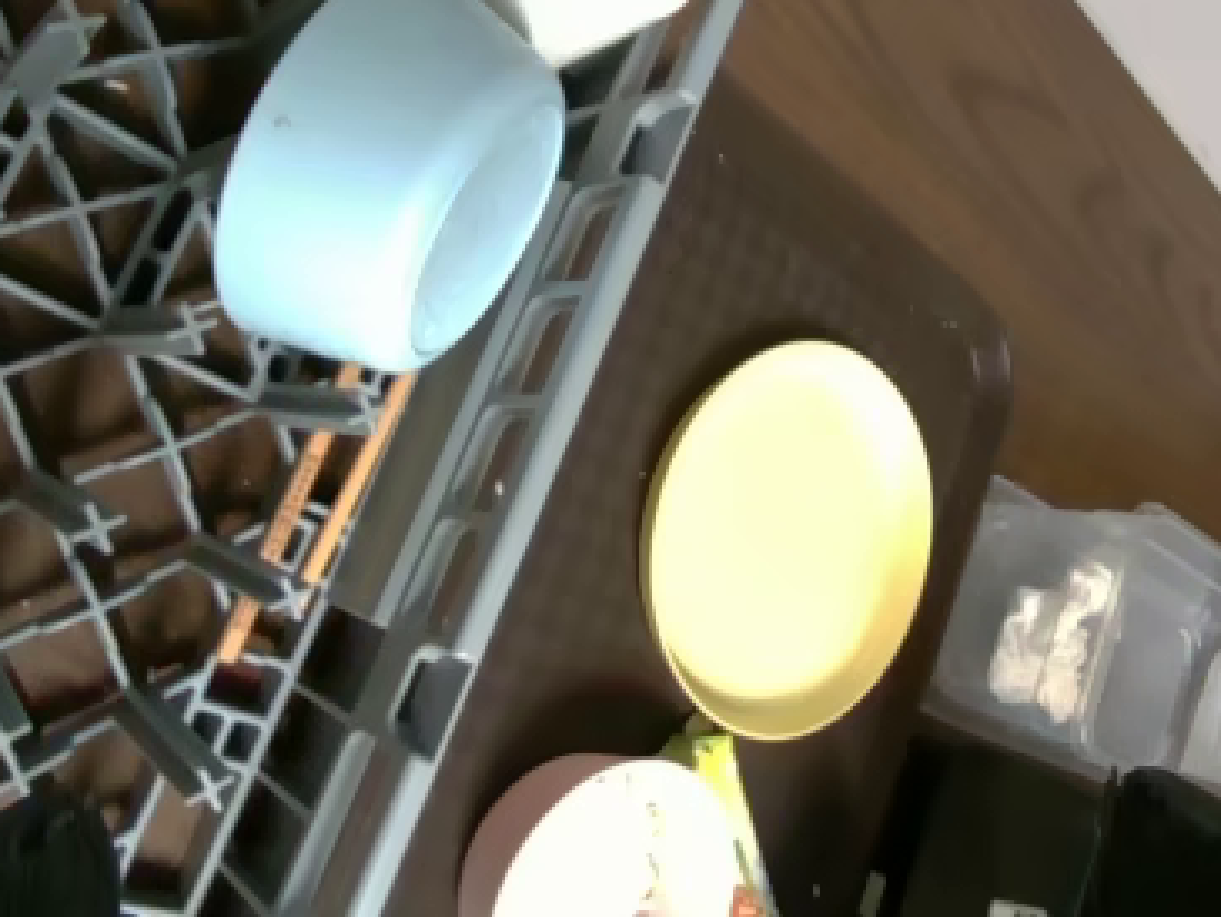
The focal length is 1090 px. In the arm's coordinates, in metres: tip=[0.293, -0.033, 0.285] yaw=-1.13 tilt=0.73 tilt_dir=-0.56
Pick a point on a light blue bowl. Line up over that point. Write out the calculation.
Light blue bowl: at (389, 182)
Where the gripper would land: (16, 498)
Error right in the image ≈ 0.067 m
Error up in the image ≈ 0.084 m
Image right, in the arm's axes = (cos(yaw), sin(yaw)) = (cos(-1.13), sin(-1.13)) = (0.427, -0.904)
Image up, in the arm's axes = (-sin(yaw), cos(yaw)) = (0.904, 0.427)
Move = error right × image right + error up × image up = 0.067 × (0.427, -0.904) + 0.084 × (0.904, 0.427) = (0.105, -0.025) m
Goal = tip + move = (0.293, -0.033) + (0.105, -0.025) = (0.398, -0.058) m
Distance to move = √(0.105² + (-0.025)²) = 0.108 m
Lined up before the move (within 0.02 m)? 0.108 ≥ 0.02, so no
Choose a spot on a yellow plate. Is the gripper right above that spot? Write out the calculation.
Yellow plate: at (791, 510)
Where the gripper would land: (16, 498)
Error right in the image ≈ 0.330 m
Error up in the image ≈ -0.029 m
Image right, in the arm's axes = (cos(yaw), sin(yaw)) = (cos(-1.13), sin(-1.13)) = (0.427, -0.904)
Image up, in the arm's axes = (-sin(yaw), cos(yaw)) = (0.904, 0.427)
Move = error right × image right + error up × image up = 0.330 × (0.427, -0.904) + (-0.029) × (0.904, 0.427) = (0.115, -0.311) m
Goal = tip + move = (0.293, -0.033) + (0.115, -0.311) = (0.408, -0.344) m
Distance to move = √(0.115² + (-0.311)²) = 0.332 m
Lined up (within 0.02 m)? 0.332 ≥ 0.02, so no
